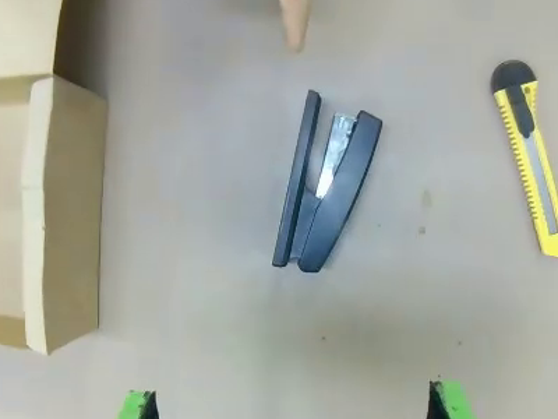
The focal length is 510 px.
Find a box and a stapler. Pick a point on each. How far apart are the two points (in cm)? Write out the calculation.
Box: pixel (62, 217), depth: about 31.8 cm
Stapler: pixel (324, 182), depth: about 33.4 cm
Gap across the image: about 17.7 cm
Depth gap = 33.4 - 31.8 = 1.6 cm
Total distance = sqrt(gap across the image^2 + depth gap^2) = sqrt(17.7^2 + 1.6^2) = 17.8 cm
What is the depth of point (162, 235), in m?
0.37
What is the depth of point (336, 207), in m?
0.33
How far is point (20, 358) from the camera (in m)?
0.40
